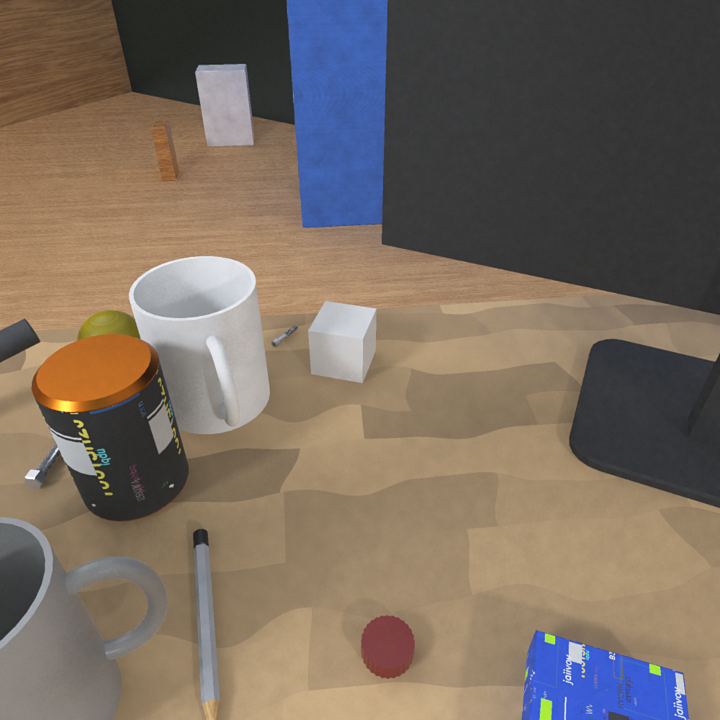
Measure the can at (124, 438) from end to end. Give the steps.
Real size ≈ 12.5 cm
Edges: (79, 340), (158, 510)
Size in the image = √((158 − 79)² + (510 − 340)²) = 187 px
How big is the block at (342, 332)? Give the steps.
Real size ≈ 6.6 cm
Edges: (336, 378), (347, 305)
Size in the image = √((347 − 336)² + (378 − 305)²) = 74 px
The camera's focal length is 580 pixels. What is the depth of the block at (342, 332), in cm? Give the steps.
Distance = focal length × real size / size in the image = 580 × 6.6 / 74 = 51.7 cm
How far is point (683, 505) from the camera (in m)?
0.41
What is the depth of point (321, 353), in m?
0.50
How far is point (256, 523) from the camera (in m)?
0.39
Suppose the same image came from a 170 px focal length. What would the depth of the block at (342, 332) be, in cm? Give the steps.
Distance = focal length × real size / size in the image = 170 × 6.6 / 74 = 15.2 cm
